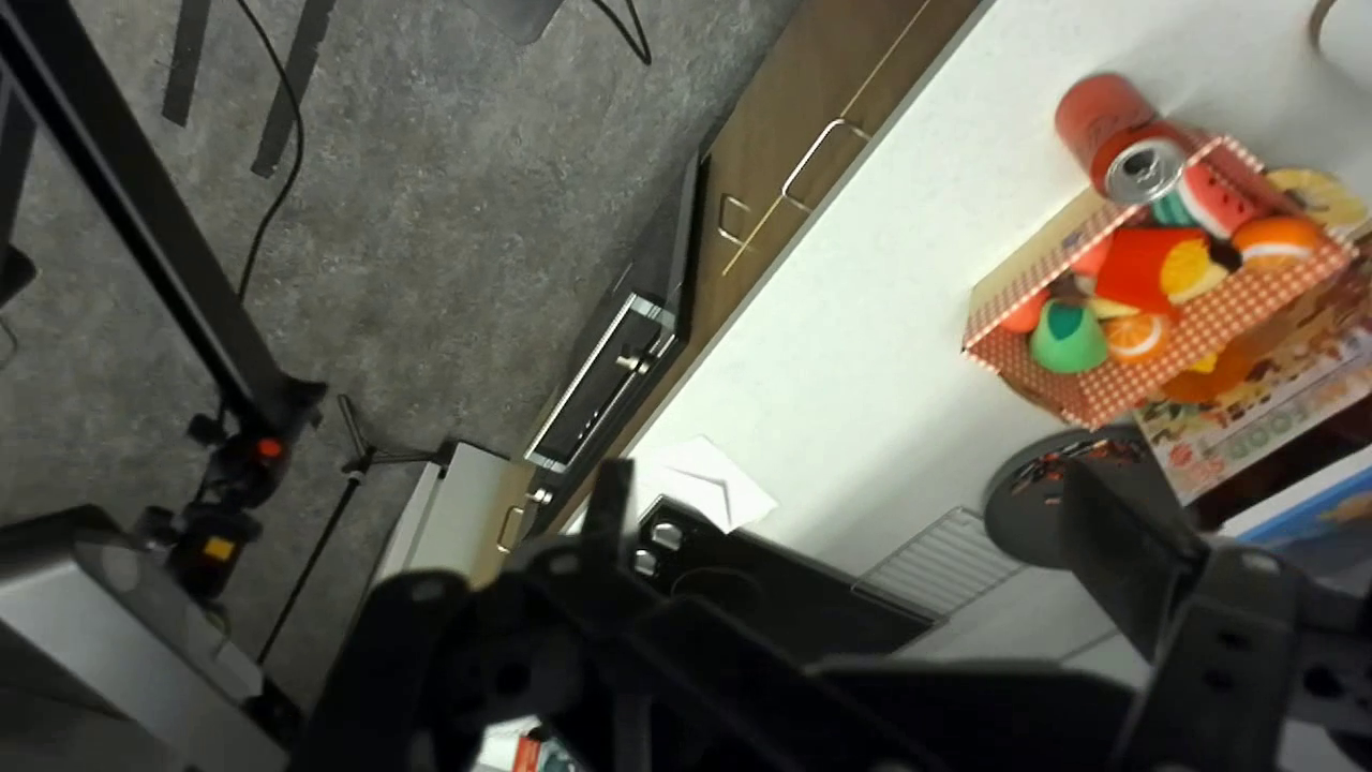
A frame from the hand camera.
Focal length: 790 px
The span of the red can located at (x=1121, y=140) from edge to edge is 7.0 cm.
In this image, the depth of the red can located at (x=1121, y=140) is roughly 59.3 cm.
